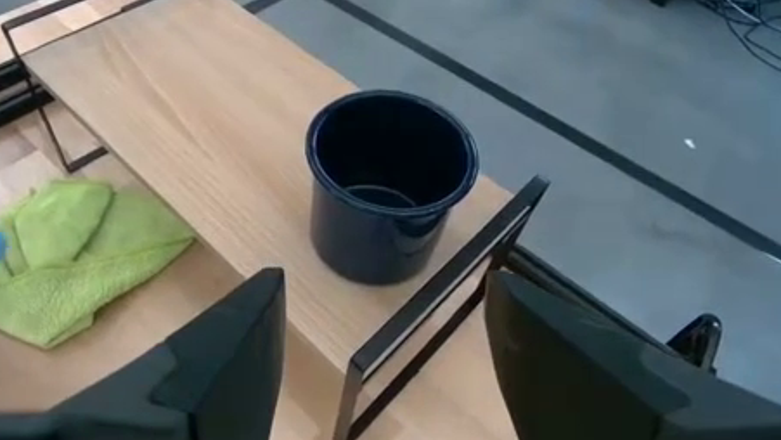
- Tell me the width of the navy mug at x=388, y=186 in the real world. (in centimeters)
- 9.2 cm
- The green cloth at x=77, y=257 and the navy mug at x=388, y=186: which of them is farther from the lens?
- the green cloth
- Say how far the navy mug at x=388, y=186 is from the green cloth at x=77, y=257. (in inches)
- 11.9 in
